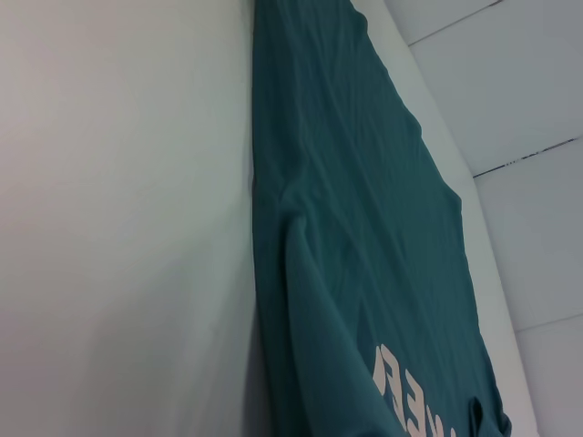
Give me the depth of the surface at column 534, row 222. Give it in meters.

approx. 1.119 meters

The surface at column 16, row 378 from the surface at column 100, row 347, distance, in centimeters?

approx. 3.0 centimeters

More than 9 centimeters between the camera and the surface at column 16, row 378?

yes

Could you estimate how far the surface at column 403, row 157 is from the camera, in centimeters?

approx. 65.0 centimeters

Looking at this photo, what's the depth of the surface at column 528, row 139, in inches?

approx. 46.2 inches

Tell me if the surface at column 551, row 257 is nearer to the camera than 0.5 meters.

no

